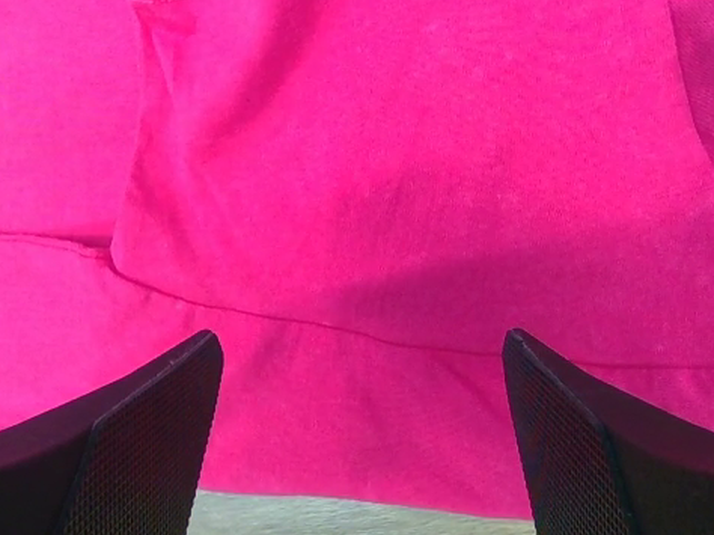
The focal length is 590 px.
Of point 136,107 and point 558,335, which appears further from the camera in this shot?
point 136,107

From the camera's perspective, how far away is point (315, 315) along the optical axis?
203 mm

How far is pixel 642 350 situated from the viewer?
17.3 cm

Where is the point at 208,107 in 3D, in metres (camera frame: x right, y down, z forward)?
(-0.051, -0.055, 0.205)

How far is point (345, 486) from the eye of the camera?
20.3 cm

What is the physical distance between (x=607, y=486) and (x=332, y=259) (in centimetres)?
13.0

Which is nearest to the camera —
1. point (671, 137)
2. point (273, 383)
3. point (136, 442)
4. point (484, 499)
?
point (136, 442)

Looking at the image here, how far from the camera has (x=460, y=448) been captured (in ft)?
0.631

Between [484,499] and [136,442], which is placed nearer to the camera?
[136,442]

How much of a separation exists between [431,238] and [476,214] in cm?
1.6

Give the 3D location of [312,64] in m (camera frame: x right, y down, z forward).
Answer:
(-0.014, -0.066, 0.193)

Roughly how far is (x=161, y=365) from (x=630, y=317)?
13.2cm

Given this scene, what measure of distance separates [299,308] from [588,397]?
0.122m

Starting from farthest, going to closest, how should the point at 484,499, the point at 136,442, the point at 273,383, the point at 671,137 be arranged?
the point at 273,383, the point at 484,499, the point at 671,137, the point at 136,442

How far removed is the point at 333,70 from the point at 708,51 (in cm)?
11.0

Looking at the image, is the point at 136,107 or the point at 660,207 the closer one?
the point at 660,207

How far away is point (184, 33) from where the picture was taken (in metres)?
0.203

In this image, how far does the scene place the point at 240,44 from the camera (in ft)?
0.652

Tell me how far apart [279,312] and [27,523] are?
136 millimetres

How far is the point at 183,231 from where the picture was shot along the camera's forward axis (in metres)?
0.213

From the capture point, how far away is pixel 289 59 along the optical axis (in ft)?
0.638

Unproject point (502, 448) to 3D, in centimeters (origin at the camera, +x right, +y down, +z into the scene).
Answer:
(4.7, 5.8, 18.9)

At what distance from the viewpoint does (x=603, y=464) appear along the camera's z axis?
3.25 inches
